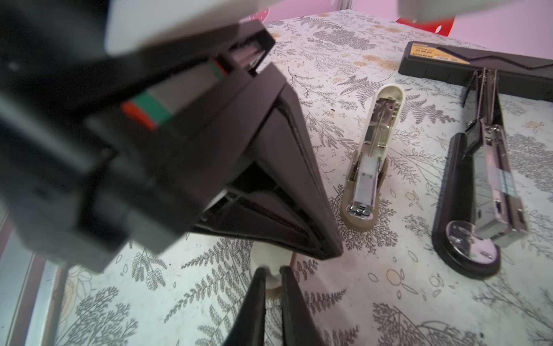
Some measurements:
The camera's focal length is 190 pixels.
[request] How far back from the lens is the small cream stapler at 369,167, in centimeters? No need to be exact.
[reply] 17
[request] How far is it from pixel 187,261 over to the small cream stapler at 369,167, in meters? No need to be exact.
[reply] 0.16
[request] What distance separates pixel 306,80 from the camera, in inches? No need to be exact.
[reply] 12
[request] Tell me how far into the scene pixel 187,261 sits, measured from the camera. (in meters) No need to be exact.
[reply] 0.14
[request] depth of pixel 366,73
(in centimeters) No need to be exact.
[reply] 33
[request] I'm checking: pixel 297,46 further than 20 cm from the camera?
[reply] yes
